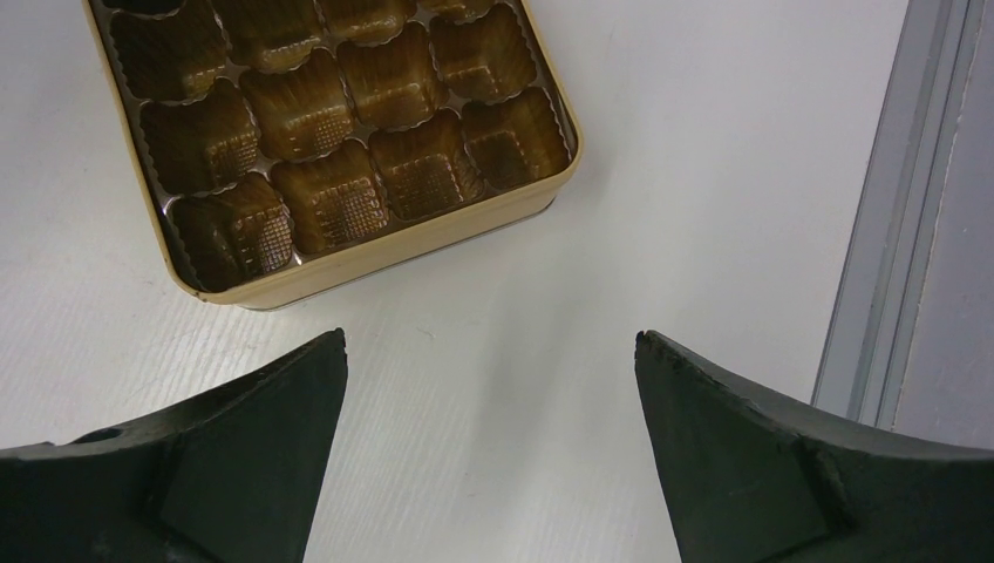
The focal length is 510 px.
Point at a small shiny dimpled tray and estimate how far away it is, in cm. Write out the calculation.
Pixel: (294, 76)
Edges: (136, 167), (540, 42)
Size in the image = √((540 - 136)² + (167 - 42)²) = 423 px
Real size ≈ 18.1 cm
Depth = focal length · real size / size in the image = 510 · 18.1 / 423 = 21.8 cm
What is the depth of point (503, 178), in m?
0.272
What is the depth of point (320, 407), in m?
0.125
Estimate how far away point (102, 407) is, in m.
0.243
